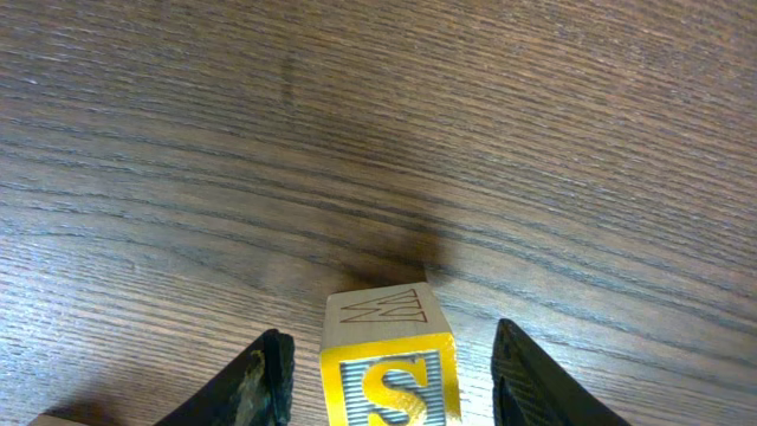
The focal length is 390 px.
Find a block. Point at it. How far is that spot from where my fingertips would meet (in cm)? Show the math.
Where the fingertips would meet: pixel (375, 349), depth ≈ 9.5 cm
Block: pixel (387, 344), depth ≈ 8.3 cm
Forward = object depth − fingertip depth = 8.3 − 9.5 = -1.2 cm
Right of the fingertips ≈ 0.3 cm
Down from the fingertips ≈ -0.6 cm
Distance = √(forward² + right² + down²) = √((-1.2)² + 0.3² + (-0.6)²) = 1.4 cm
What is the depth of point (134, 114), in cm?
10.1
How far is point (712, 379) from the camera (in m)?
0.125
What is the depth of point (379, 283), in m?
0.113
